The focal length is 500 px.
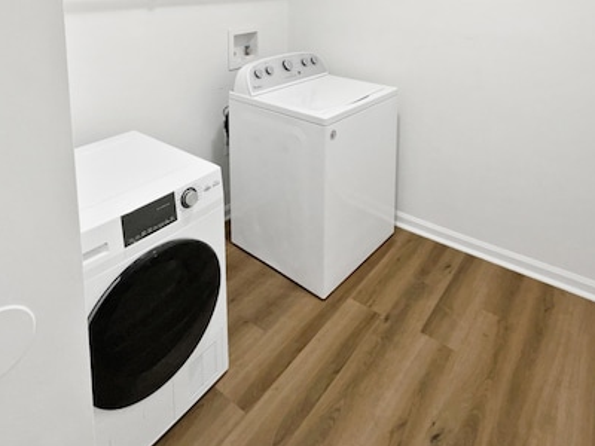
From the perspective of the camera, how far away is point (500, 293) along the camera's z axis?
2.21 meters

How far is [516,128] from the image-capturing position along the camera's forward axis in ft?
7.18

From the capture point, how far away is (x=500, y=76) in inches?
85.2

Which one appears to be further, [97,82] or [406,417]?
[97,82]

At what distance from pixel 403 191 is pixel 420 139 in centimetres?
30

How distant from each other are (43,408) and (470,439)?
4.07 feet

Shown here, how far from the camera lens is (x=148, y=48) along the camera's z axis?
2.13 m

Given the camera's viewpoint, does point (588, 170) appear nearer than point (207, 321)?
No

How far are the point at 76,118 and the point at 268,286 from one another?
1038 millimetres

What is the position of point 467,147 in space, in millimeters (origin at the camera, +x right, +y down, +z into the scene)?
(808, -357, 2372)

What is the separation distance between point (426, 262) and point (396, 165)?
0.53 m

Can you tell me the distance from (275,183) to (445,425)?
3.77ft

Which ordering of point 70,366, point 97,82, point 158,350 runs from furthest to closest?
point 97,82 > point 158,350 > point 70,366

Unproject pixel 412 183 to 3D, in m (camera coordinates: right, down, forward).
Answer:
(0.60, -0.21, 2.63)

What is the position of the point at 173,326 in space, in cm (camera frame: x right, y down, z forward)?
(-36, 30, 146)

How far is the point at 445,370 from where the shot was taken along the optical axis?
179cm

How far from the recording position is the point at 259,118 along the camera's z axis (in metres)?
2.15

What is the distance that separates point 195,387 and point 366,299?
0.85 m

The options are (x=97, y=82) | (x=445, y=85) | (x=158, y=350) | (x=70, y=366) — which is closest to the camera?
(x=70, y=366)

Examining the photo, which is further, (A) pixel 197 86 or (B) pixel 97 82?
(A) pixel 197 86

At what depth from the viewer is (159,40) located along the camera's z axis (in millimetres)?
2161

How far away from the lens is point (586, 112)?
6.48 ft

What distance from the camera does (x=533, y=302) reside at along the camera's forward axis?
7.06 feet
